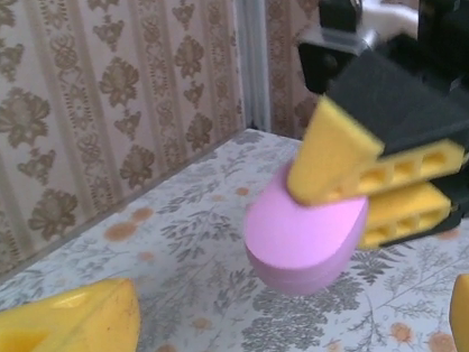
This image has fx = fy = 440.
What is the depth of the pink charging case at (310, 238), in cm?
16.9
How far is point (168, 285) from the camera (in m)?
0.476
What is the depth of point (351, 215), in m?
0.163
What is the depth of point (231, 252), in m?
0.521
